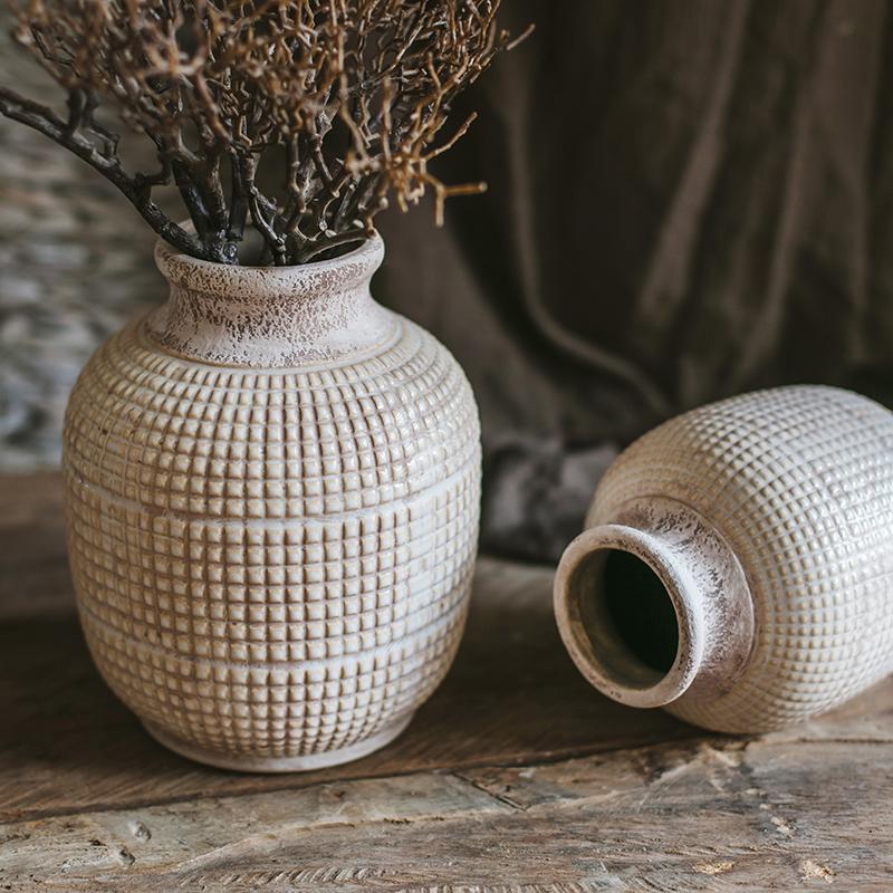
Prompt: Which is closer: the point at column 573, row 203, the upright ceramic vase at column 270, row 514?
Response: The upright ceramic vase at column 270, row 514 is closest.

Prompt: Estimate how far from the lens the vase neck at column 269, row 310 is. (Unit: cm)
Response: Depth: 92.8 cm.

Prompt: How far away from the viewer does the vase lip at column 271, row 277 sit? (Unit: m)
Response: Roughly 0.914 m.

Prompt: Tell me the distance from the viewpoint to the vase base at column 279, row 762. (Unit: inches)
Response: That's 39.3 in.

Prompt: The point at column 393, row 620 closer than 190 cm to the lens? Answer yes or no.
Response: yes

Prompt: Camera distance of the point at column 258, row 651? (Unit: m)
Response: About 0.937 m from the camera.

